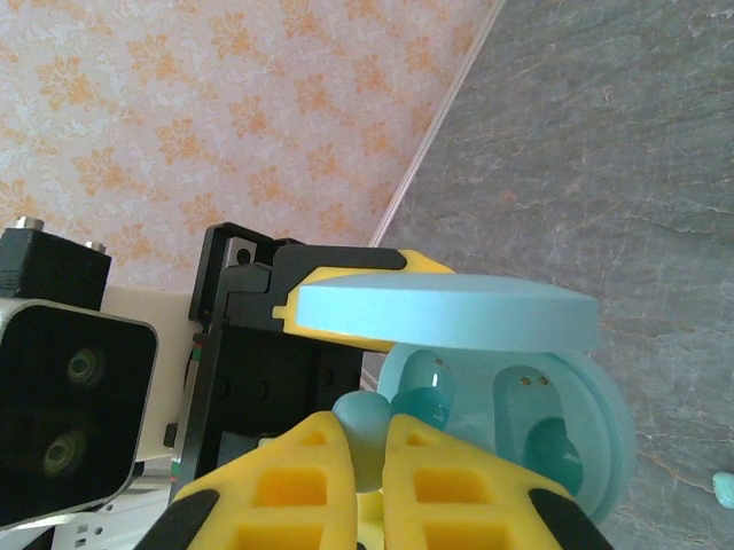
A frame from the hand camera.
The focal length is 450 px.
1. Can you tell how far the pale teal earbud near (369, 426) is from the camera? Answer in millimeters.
Close to 86 mm.
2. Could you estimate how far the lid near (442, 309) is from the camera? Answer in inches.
2.5 in or so.
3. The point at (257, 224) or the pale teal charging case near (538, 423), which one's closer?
It's the pale teal charging case near (538, 423).
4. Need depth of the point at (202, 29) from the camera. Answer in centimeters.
52.2 cm or so.
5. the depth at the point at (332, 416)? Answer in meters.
0.089 m or so.
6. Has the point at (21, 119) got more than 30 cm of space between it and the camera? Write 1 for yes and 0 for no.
1
